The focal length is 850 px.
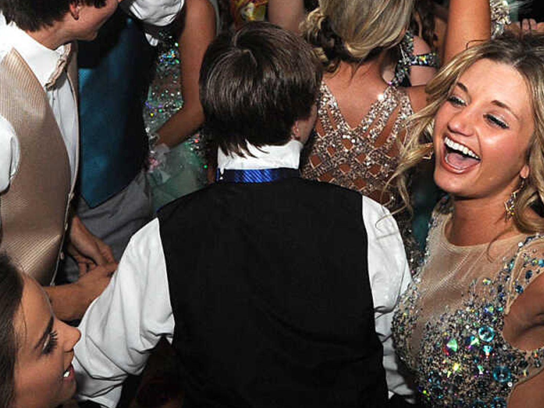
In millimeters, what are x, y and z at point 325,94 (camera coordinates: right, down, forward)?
(142, -294, 2255)

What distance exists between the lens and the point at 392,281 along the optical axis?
160 centimetres

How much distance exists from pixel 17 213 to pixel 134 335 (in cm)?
41

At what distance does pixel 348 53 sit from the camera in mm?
2238

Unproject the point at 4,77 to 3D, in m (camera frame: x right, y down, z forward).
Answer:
(-0.54, -0.26, 1.69)

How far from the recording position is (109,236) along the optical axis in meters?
2.49

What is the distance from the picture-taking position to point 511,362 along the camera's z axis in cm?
149

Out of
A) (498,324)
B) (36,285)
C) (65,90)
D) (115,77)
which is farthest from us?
(115,77)

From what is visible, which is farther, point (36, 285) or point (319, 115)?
point (319, 115)

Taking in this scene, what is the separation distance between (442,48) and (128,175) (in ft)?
3.69

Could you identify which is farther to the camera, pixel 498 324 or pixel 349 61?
pixel 349 61

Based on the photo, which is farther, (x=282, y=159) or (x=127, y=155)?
(x=127, y=155)

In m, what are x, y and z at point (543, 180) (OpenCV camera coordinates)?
(0.49, -0.05, 1.58)

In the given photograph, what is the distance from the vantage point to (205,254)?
1501 millimetres

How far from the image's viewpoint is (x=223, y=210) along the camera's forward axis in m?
1.52

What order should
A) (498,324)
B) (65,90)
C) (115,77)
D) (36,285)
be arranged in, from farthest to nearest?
(115,77) → (65,90) → (498,324) → (36,285)

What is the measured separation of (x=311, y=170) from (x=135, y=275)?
2.85 ft

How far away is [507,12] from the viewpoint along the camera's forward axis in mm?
2561

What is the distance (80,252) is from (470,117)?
118 cm

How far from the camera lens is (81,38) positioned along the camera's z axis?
182cm

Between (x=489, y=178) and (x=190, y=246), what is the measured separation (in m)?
0.57

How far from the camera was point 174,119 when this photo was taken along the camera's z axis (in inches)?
104

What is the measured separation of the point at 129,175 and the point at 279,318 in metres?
1.16
